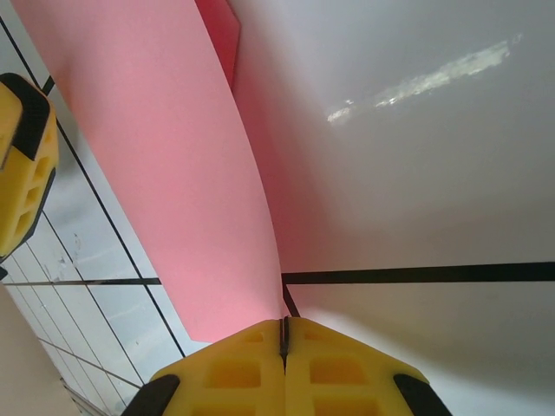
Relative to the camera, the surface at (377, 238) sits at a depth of 8.0 centimeters.
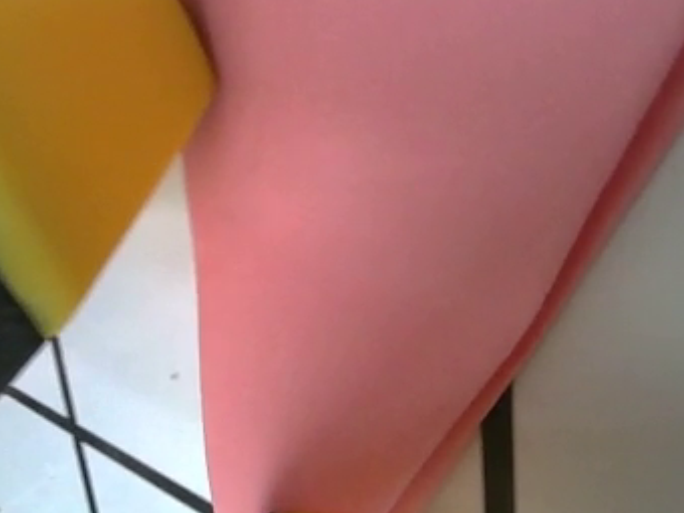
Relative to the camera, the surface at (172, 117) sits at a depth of 8.9 centimeters.
